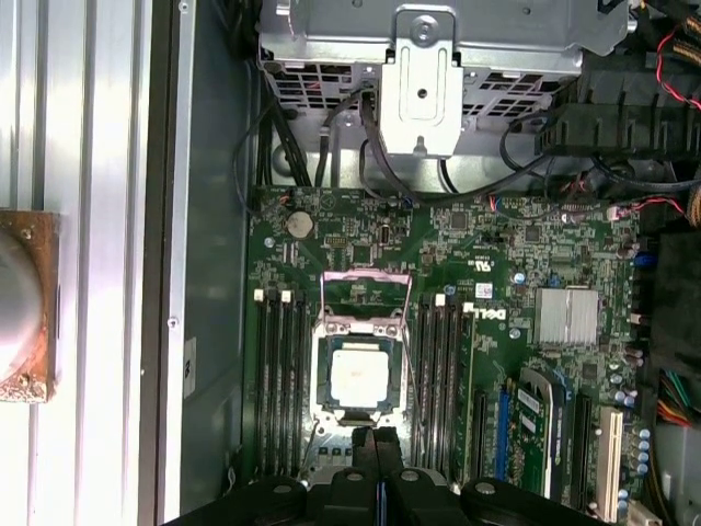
Looking through the camera, the spot at (x=594, y=509) is about 337 millimeters away.
The scene depth at the cpu @ (x=363, y=376) is 335 millimeters.
Looking at the spot at (x=219, y=396) and the spot at (x=298, y=398), what sits nearer the lens is the spot at (x=219, y=396).
In this image, the depth of the spot at (x=464, y=393) is roughly 337 millimeters.
